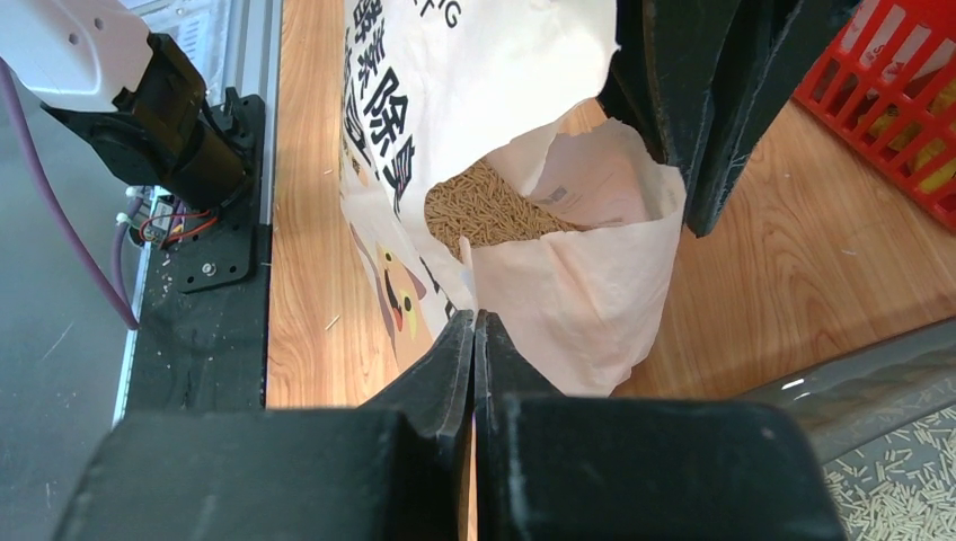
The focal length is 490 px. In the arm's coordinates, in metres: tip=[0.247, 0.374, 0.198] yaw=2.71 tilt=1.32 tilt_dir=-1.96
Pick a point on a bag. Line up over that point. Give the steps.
Bag: at (469, 78)
Where the gripper would land: (519, 412)
Gap right in the picture ≈ 0.016 m (as if seen from straight overhead; perspective puts the point's pixel left of the landing spot)
Gap up in the picture ≈ 0.047 m
Picture right, in the arm's axes = (cos(yaw), sin(yaw)) = (cos(2.71), sin(2.71)) = (-0.908, 0.418)
Picture up, in the arm's axes = (-sin(yaw), cos(yaw)) = (-0.418, -0.908)
Move = gap right × picture right + gap up × picture up = 0.016 × (-0.908, 0.418) + 0.047 × (-0.418, -0.908) = (-0.034, -0.036) m
New position = tip + move = (0.247, 0.374) + (-0.034, -0.036) = (0.213, 0.338) m
Distance to move = √((-0.034)² + (-0.036)²) = 0.050 m
Already lined up (within 0.02 m)? 0.050 ≥ 0.02, so no
